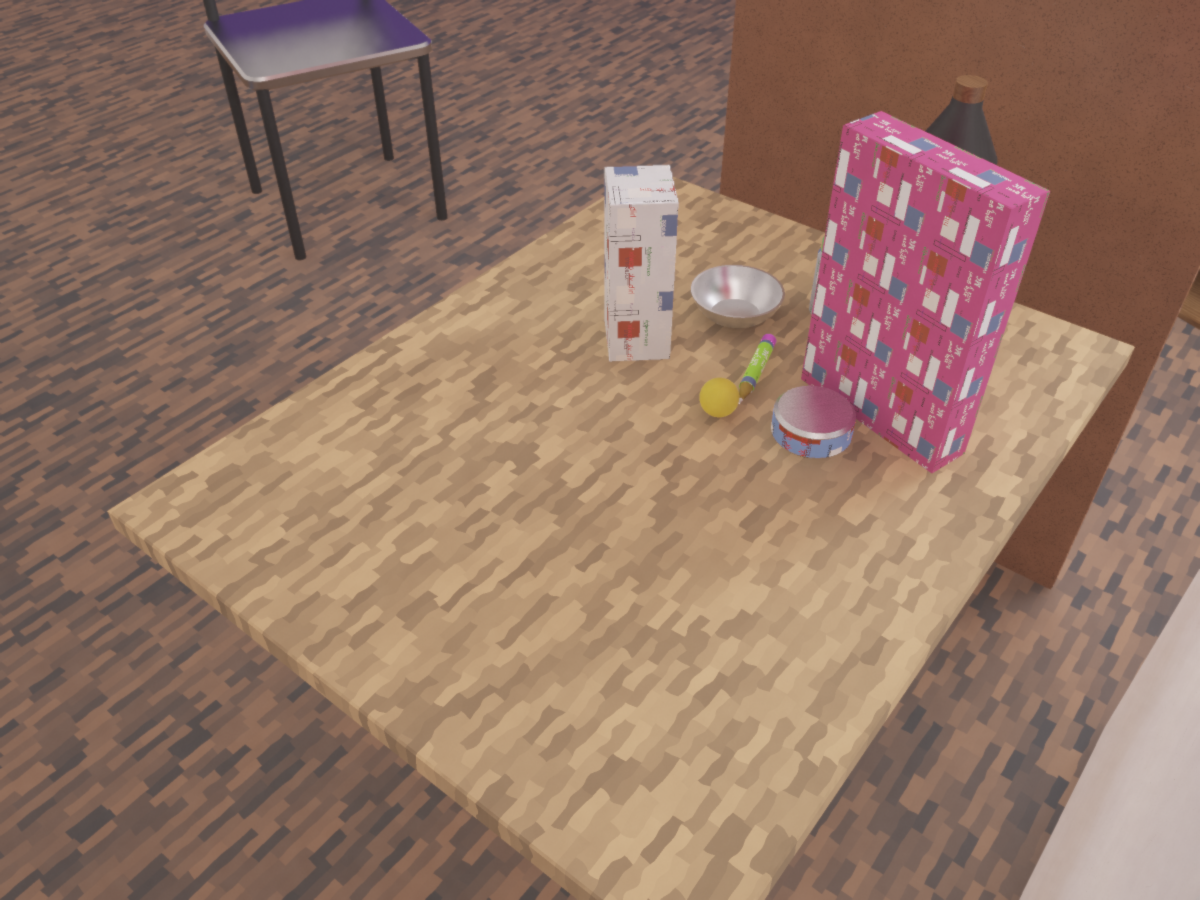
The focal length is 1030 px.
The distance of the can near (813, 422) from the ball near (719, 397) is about 101mm.
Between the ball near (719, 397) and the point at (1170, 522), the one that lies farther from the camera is the point at (1170, 522).
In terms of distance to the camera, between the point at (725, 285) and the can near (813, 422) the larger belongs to the point at (725, 285).
